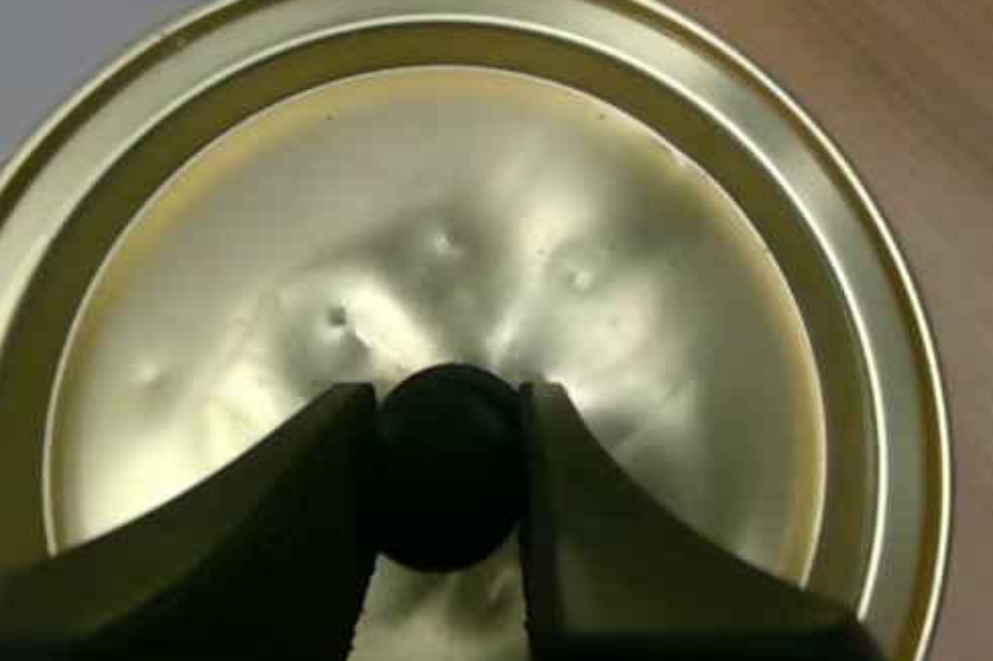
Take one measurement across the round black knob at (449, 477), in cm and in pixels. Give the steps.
Real size ≈ 2.8 cm
Opposite edges: (449, 365), (449, 570)
Size in pixels = 570 - 365 = 205 px
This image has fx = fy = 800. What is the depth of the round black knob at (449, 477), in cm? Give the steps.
Distance = focal length * real size / size in pixels = 800 * 2.8 / 205 = 10.9 cm
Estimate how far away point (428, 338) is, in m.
0.15
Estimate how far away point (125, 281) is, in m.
0.15
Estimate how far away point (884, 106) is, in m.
0.32
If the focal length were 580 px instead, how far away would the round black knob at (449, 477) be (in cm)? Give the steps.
Distance = focal length * real size / size in pixels = 580 * 2.8 / 205 = 7.9 cm
